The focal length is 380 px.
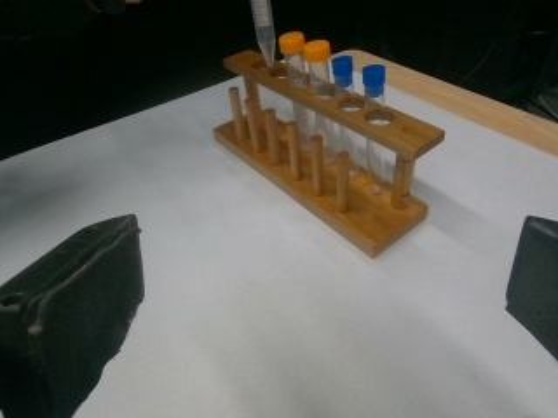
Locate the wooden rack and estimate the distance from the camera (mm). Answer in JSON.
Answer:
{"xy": [326, 122], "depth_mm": 322}

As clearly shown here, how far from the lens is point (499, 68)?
137.3 centimetres

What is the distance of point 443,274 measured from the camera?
10.92 inches

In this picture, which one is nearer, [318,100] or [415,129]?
[415,129]

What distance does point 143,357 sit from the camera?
251 mm

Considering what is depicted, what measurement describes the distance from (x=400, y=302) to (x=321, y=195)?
0.111 m

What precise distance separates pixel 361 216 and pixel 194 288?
143 mm

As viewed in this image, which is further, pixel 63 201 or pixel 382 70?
pixel 63 201

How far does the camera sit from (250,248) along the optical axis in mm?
313

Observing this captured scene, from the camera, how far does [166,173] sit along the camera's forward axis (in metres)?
0.402

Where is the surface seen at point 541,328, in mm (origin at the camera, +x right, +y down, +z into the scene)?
(55, 25, 79)

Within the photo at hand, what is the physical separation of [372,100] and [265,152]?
0.453 feet

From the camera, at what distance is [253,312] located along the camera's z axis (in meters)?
0.269

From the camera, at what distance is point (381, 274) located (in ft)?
0.927

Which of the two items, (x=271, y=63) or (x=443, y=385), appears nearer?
(x=443, y=385)

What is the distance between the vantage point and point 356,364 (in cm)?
23.4

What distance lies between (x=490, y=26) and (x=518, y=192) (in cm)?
122.5

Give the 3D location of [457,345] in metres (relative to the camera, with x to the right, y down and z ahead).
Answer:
(0.113, 0.087, 0.237)
